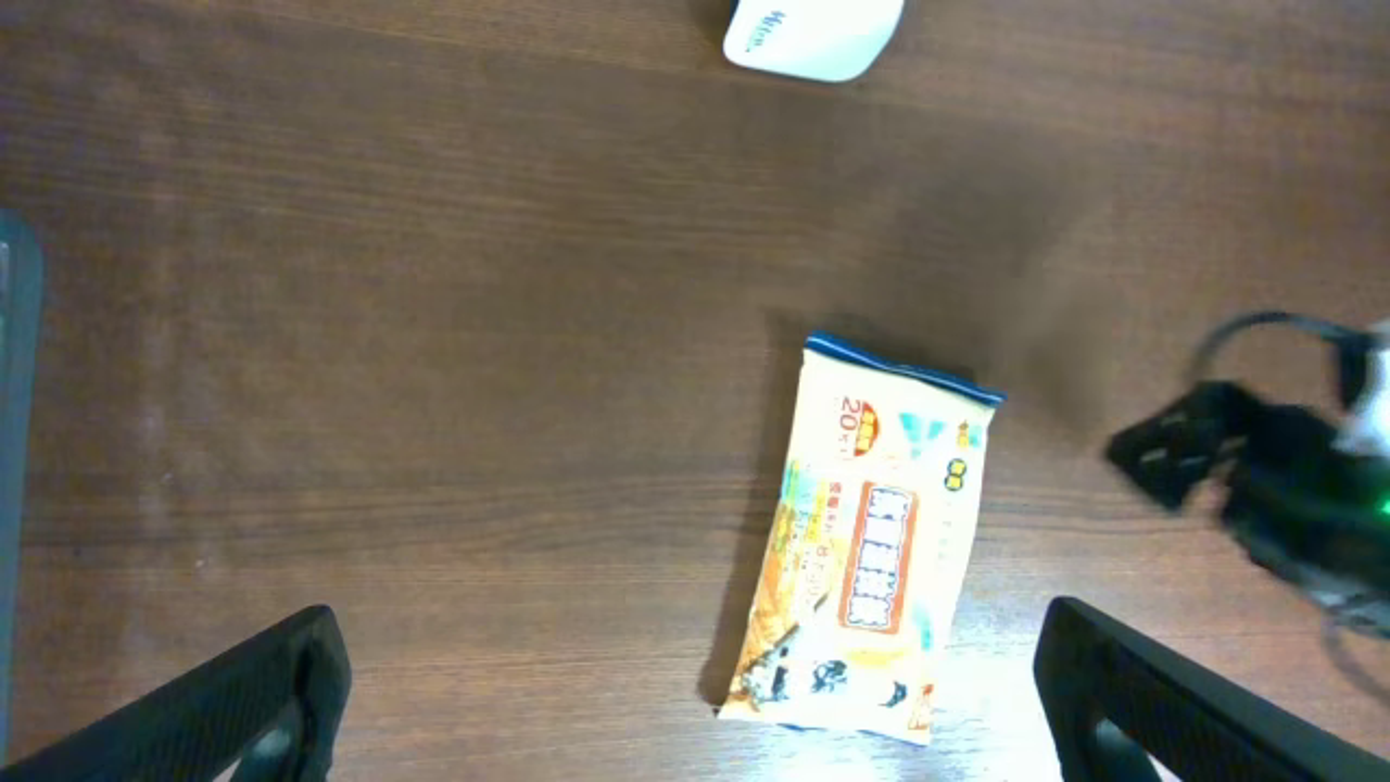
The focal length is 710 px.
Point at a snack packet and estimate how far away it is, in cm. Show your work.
Position in the image: (865, 557)
Opposite edges: (823, 726), (908, 365)
Apparent size = √((908 - 823)² + (726 - 365)²) = 371 px
Real size ≈ 22.8 cm
Distance from the camera = focal length · real size / apparent size = 710 · 22.8 / 371 = 43.6 cm
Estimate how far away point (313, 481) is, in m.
0.361
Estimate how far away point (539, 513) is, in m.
0.389
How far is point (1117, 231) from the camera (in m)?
0.488
